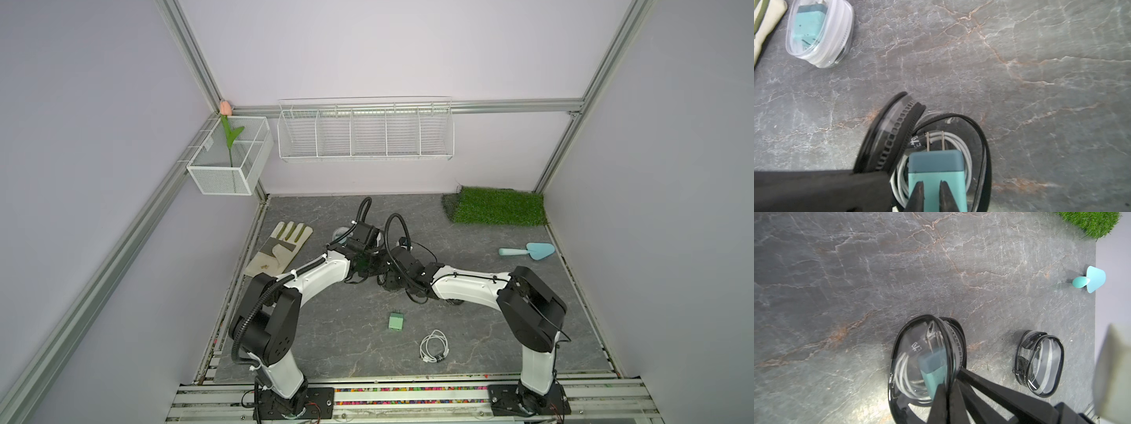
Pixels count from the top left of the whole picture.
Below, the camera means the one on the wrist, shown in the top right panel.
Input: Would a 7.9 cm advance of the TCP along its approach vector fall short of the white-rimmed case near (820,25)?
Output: Yes.
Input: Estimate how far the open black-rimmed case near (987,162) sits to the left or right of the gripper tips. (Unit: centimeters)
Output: Right: 5.0 cm.
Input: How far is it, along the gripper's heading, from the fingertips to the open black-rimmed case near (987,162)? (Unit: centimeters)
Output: 3.3 cm.
